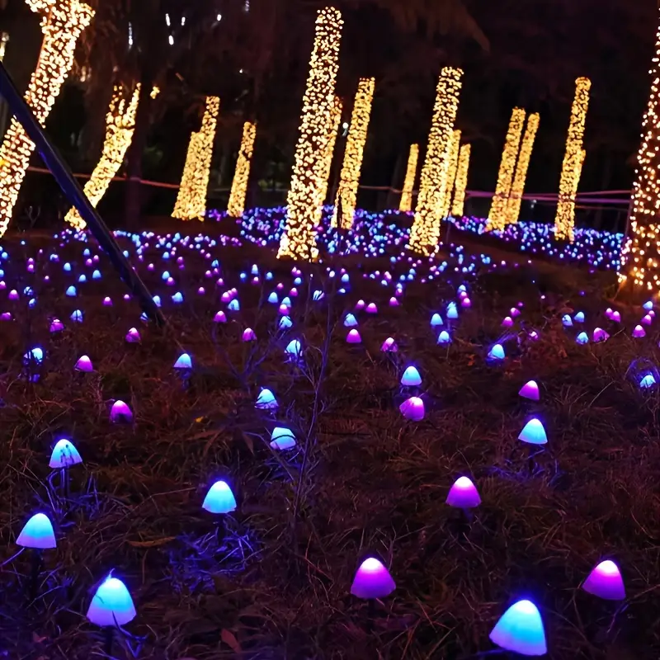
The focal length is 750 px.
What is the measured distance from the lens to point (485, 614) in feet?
7.18

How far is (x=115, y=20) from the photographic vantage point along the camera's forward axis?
945 cm

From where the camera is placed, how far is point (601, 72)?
16219mm

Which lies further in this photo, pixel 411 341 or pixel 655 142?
pixel 655 142

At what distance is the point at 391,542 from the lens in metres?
2.54

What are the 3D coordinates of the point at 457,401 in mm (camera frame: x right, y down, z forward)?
(719, 402, 4242)

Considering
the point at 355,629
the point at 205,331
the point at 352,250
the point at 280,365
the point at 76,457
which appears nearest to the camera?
the point at 355,629

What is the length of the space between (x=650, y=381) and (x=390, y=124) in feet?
57.3

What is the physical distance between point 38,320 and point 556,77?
41.8ft

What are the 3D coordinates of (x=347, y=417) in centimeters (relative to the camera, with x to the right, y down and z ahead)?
(9, 45, 386)

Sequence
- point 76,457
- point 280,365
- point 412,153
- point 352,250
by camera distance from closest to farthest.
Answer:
point 76,457 < point 280,365 < point 352,250 < point 412,153

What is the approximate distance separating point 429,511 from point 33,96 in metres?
6.68

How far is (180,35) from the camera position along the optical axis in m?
10.1

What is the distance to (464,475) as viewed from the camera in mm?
2861

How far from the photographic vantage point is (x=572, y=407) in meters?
3.95

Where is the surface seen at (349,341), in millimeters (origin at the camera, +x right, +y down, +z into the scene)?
(128, 74, 4977)

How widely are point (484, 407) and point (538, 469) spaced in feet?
2.91

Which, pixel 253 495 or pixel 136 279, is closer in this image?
pixel 253 495

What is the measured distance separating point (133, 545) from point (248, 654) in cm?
65

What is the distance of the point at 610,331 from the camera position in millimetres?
6422

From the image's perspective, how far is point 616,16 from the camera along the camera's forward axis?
40.9ft

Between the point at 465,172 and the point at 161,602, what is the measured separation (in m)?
22.2

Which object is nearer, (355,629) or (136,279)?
(355,629)
